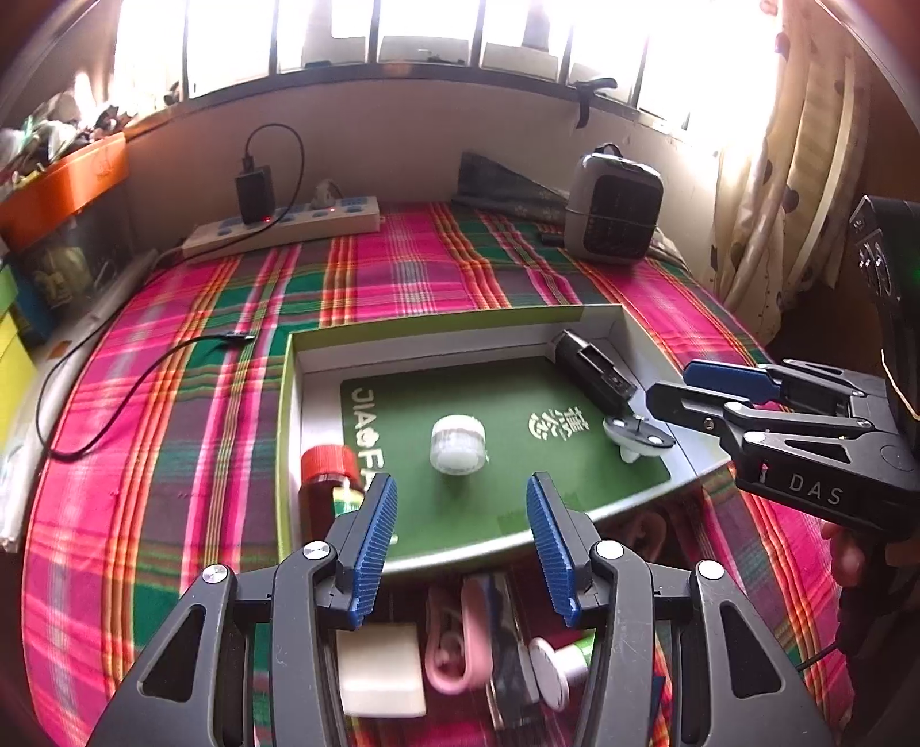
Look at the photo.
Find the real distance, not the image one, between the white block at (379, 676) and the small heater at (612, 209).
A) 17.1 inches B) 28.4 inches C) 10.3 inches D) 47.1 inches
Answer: A
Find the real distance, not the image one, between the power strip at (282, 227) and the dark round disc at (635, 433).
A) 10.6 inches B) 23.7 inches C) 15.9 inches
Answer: C
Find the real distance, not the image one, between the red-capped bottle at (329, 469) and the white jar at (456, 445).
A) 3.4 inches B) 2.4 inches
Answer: B
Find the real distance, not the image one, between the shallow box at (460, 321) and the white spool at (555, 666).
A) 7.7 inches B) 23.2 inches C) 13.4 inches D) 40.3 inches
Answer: A
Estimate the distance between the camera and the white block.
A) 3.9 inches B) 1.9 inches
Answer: A
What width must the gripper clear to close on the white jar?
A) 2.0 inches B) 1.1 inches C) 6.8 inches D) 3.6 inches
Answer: B
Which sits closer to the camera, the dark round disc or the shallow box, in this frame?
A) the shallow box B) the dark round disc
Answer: B
